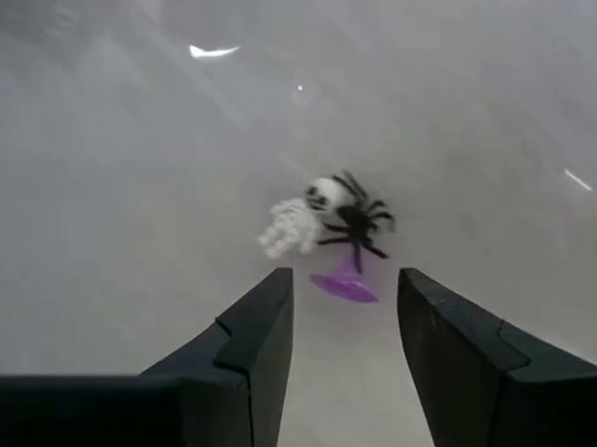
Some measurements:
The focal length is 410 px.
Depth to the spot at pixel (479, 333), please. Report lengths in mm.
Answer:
70
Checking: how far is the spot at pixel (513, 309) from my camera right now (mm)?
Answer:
128
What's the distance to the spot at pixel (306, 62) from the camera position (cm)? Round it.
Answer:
15
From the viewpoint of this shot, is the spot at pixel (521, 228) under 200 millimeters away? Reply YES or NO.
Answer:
YES
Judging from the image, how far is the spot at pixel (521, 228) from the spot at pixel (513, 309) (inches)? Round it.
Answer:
1
